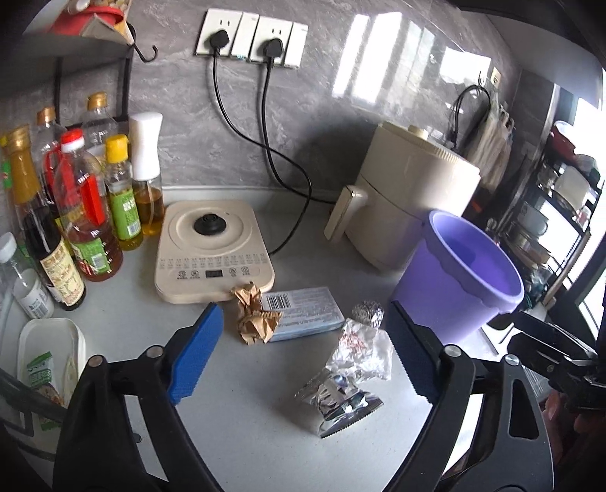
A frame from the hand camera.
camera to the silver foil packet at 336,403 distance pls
186 mm.
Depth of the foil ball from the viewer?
302 mm.
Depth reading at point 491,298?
191 mm.
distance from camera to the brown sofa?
Not visible.
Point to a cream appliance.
409,204
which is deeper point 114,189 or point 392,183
Point 392,183.
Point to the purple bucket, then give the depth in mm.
447,298, 240 mm
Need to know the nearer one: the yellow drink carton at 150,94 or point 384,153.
Not in view.
